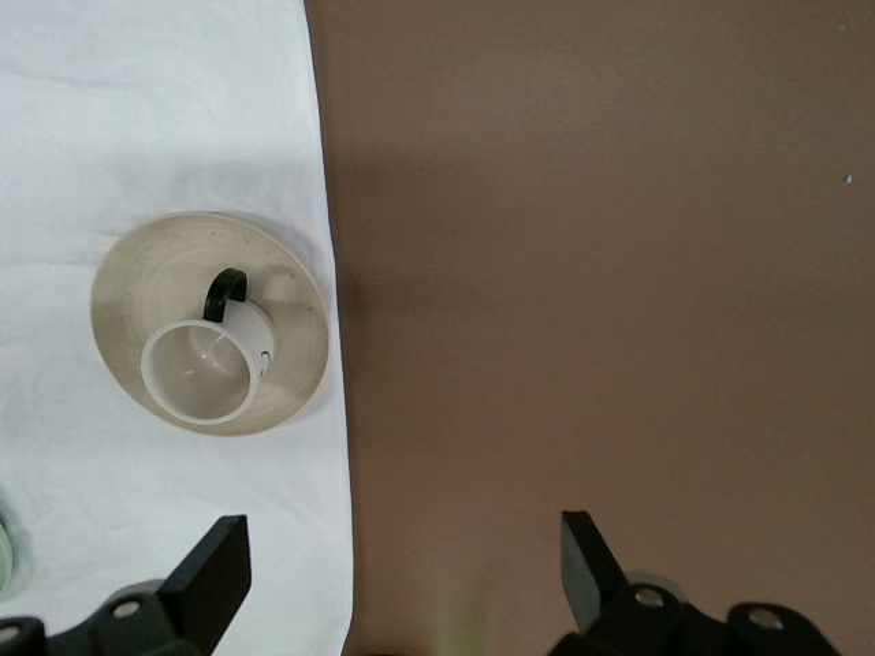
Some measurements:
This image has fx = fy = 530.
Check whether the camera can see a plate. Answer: yes
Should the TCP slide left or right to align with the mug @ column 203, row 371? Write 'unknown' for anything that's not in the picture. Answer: Left, that's it.
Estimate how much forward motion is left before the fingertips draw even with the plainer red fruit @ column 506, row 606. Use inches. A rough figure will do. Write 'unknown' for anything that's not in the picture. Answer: unknown
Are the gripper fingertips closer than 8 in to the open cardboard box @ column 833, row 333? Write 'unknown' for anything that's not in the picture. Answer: unknown
